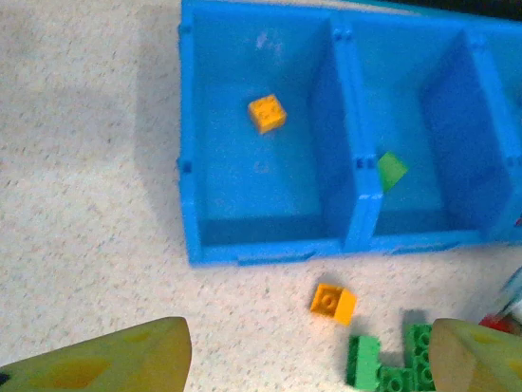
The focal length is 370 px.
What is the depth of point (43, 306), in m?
0.333
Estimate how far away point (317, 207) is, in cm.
41.2
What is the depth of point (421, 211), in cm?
43.6
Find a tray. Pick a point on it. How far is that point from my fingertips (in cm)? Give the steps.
Where the fingertips would meet: at (308, 338), depth ~ 9.3 cm
Tray: at (256, 246), depth ~ 33.3 cm
Ahead = object depth - fingertip depth = 33.3 - 9.3 = 24.0 cm
Right of the fingertips ~ -4.4 cm
Down from the fingertips ~ 0.5 cm
Distance = sqrt(ahead**2 + right**2 + down**2) = sqrt(24.0**2 + (-4.4)**2 + 0.5**2) = 24.4 cm
